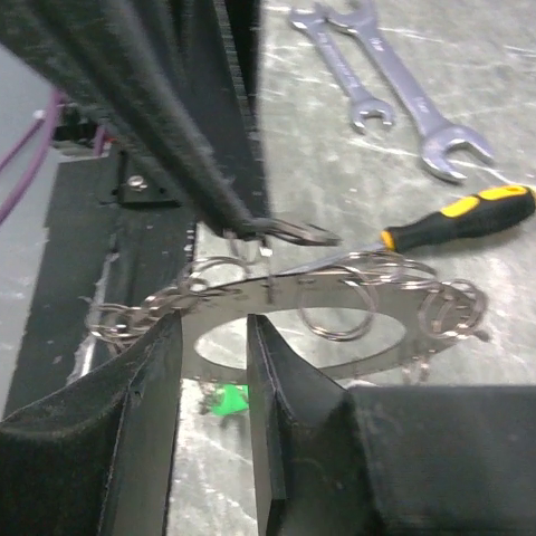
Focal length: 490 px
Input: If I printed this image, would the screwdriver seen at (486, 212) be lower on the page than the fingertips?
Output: no
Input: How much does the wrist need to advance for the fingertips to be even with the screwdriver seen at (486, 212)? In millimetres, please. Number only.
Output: 146
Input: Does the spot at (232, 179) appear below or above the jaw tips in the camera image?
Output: above
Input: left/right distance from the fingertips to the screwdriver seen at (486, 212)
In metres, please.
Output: 0.169 to the right
